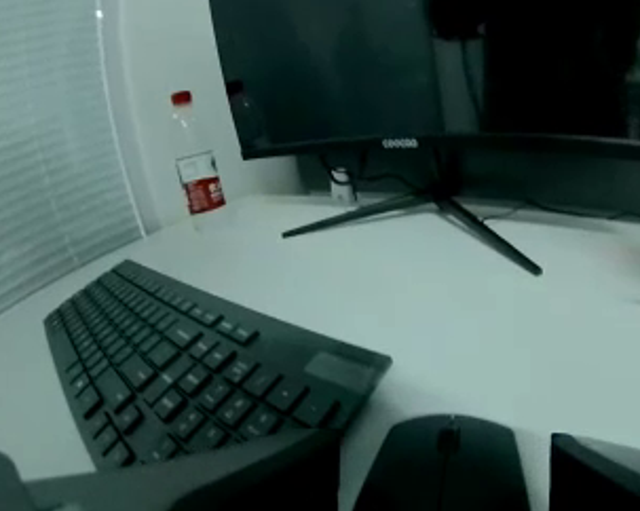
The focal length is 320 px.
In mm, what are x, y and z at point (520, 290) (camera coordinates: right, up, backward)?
(148, -25, -205)

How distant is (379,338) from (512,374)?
0.289 ft

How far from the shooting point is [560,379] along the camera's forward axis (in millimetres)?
123

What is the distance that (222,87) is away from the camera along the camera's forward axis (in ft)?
2.52

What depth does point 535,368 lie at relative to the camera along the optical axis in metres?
0.14

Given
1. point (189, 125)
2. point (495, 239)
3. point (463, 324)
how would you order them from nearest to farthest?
point (463, 324), point (495, 239), point (189, 125)

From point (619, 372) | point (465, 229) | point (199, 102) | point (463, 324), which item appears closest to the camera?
point (619, 372)

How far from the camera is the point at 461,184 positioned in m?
0.43

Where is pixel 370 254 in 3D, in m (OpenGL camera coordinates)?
(0.051, 0.001, -0.330)

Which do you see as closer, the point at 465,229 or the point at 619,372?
the point at 619,372

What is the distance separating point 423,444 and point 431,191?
363 millimetres

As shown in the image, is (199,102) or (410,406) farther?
(199,102)

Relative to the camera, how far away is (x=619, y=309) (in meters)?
0.15

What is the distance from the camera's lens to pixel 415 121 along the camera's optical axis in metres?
0.32

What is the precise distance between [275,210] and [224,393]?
47.9 centimetres

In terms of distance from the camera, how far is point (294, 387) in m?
0.15

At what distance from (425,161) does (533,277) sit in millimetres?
307

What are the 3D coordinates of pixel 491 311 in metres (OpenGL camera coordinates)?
(0.114, -0.038, -0.192)

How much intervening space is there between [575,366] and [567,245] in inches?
6.99

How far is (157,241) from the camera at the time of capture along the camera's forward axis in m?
0.61

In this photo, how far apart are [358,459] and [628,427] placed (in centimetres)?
12.7

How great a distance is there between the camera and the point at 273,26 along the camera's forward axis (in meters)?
0.39

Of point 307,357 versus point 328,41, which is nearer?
point 307,357
